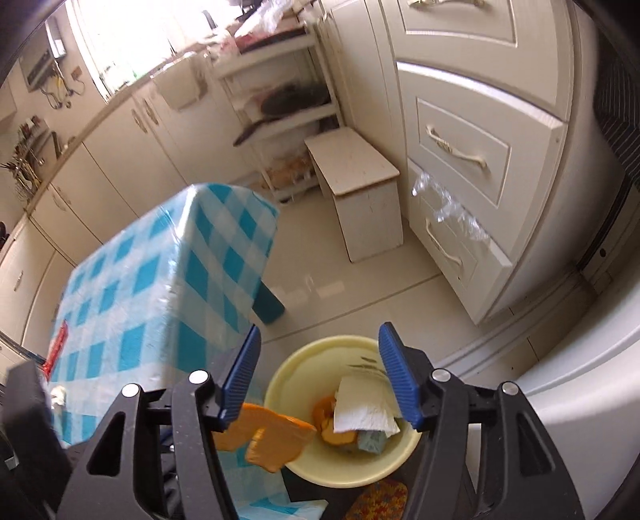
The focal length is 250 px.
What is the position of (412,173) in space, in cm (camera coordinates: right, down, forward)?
(20.4, -21.1, 49.3)

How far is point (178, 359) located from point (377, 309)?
514 mm

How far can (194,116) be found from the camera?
2.606 ft

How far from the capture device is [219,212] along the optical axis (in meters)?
0.442

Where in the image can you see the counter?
(121, 94)

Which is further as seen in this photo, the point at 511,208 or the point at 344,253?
the point at 344,253

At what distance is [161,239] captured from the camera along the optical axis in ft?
1.047

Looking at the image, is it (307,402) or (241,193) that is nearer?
(307,402)

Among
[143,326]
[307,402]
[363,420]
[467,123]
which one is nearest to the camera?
[143,326]

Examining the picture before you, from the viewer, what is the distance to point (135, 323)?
0.233 meters

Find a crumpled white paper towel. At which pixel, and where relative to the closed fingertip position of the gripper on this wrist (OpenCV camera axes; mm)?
(364,412), offset (76, 216, 244)

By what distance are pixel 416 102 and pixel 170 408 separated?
490 millimetres

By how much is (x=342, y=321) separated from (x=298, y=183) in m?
0.572

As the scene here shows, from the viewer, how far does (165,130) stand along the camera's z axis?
78.9 centimetres

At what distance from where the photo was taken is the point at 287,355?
0.616m

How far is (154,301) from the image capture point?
24.3cm

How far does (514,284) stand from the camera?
1.077ft

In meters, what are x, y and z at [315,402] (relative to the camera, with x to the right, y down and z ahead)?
(-0.009, 0.260, 0.429)

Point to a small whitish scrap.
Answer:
(58, 394)

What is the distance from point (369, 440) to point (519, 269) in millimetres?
384
